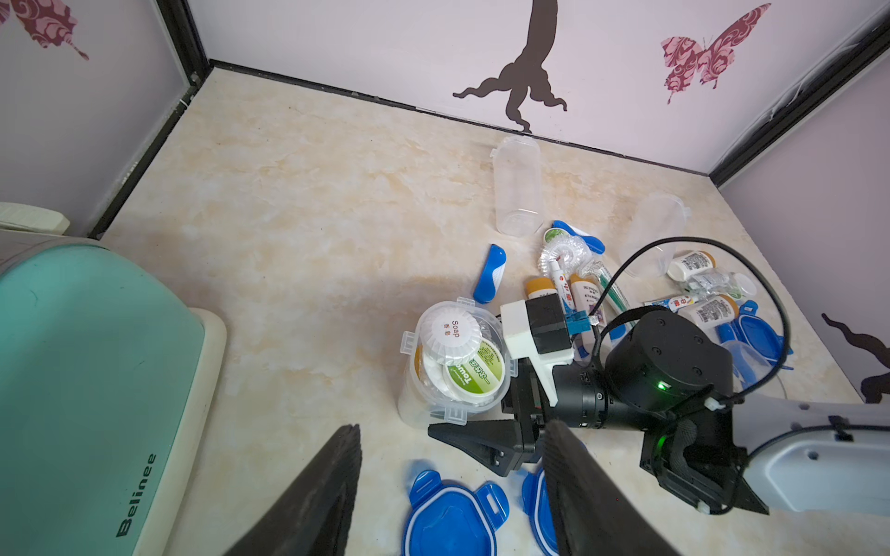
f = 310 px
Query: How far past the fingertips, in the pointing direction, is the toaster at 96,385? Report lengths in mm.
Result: 65 millimeters
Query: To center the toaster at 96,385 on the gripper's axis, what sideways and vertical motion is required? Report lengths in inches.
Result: Left by 7.8 inches, down by 1.8 inches
